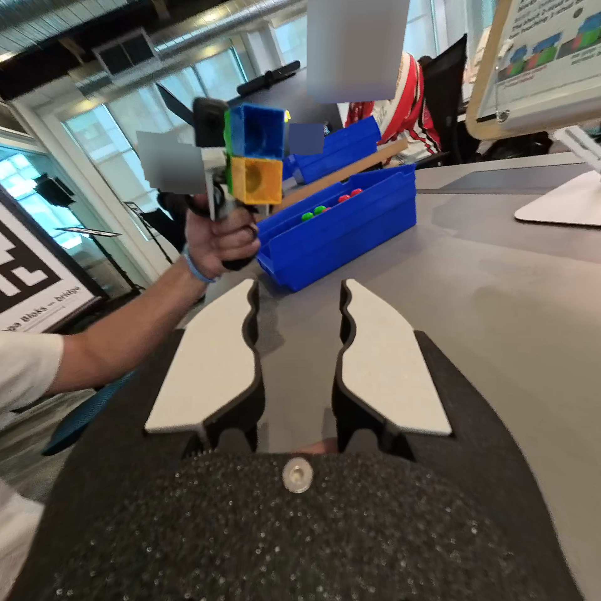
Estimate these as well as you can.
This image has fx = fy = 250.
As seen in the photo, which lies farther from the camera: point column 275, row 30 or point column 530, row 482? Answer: point column 275, row 30
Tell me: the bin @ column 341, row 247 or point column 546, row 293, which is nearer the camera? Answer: point column 546, row 293
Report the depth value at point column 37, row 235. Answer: 0.55 m
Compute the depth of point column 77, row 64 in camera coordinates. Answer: 3.31 m
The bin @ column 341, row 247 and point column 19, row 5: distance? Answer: 3.67 m
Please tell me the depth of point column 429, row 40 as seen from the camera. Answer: 4.55 m
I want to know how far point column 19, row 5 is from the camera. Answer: 2.04 m
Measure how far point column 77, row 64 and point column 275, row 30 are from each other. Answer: 2.89 m
